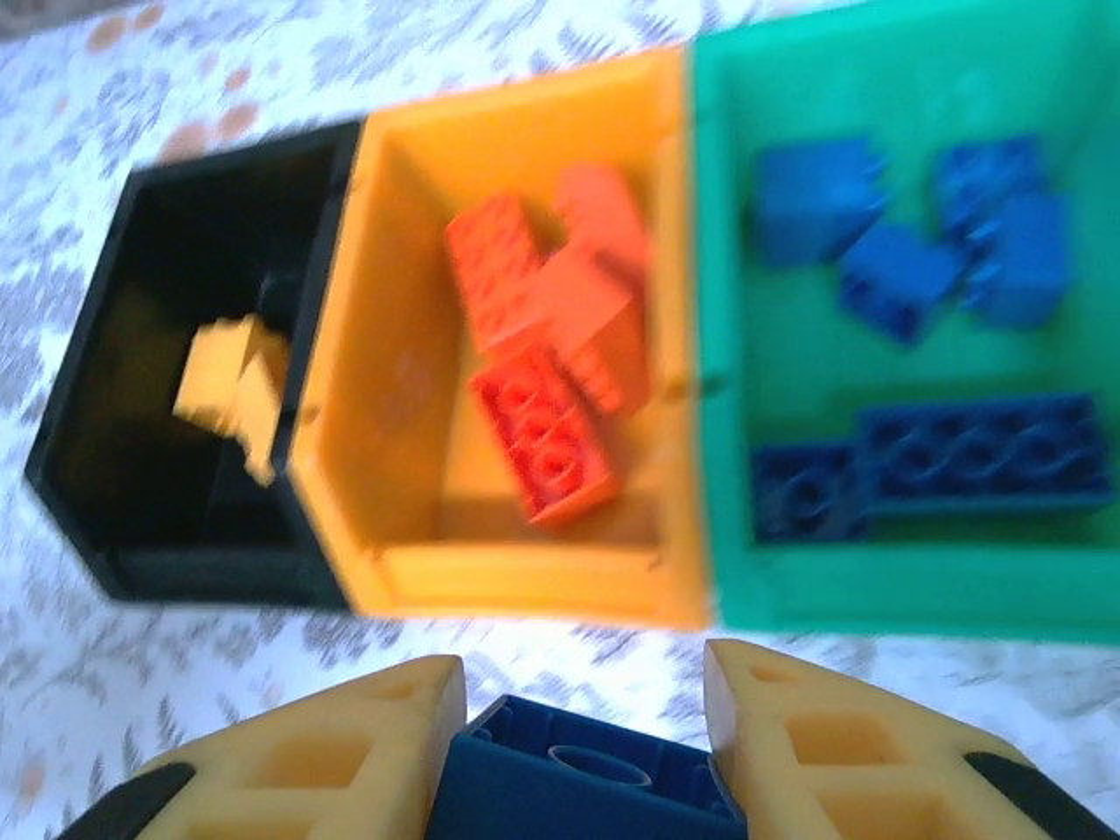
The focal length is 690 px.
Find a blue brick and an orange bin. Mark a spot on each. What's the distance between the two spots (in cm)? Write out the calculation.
Blue brick: pixel (818, 196), depth ≈ 23.0 cm
Orange bin: pixel (406, 489), depth ≈ 24.7 cm
Offset in the image plane ≈ 17.4 cm
Depth offset = 24.7 − 23.0 = 1.7 cm
Total distance = √(offset in the image plane² + depth offset²) = √(17.4² + 1.7²) = 17.5 cm
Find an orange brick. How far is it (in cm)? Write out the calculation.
Location: (553, 450)
Edge pixels: (504, 361), (580, 513)
Apparent span = √((580 − 504)² + (513 − 361)²) = 170 px
Physical span ≈ 6.3 cm
Depth = focal length × physical span ÷ apparent span = 690 × 6.3 ÷ 170 = 25.6 cm
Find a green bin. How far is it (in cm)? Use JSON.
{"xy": [923, 77], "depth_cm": 20.4}
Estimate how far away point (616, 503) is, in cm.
24.9
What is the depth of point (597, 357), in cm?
21.4
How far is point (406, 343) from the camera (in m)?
0.251
